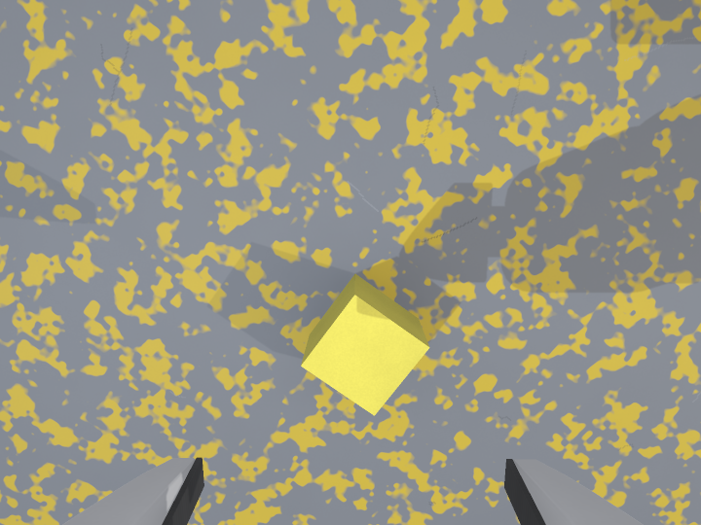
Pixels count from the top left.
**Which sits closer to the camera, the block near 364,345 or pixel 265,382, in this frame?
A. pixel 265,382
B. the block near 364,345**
B

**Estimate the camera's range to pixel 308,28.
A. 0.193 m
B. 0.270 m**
A

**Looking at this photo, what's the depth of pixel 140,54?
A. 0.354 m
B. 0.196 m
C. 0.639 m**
B

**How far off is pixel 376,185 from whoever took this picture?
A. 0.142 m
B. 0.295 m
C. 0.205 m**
C

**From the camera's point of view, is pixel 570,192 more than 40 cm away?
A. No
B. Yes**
A

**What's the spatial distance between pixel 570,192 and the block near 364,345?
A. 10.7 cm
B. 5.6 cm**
A

